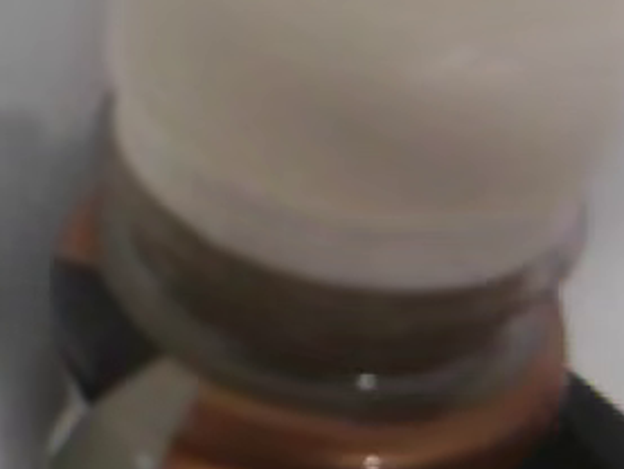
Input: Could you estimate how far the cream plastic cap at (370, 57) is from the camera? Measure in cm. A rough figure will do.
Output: It's 9 centimeters away.
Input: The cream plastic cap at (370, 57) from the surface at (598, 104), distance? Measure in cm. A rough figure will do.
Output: Approximately 3 centimeters.
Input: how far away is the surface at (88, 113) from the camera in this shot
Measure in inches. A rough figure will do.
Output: It's about 4 inches away.
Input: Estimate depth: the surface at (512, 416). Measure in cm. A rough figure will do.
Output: Depth: 10 centimeters.
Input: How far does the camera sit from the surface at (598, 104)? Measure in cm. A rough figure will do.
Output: I'd estimate 11 centimeters.
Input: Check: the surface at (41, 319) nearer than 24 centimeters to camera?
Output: Yes.
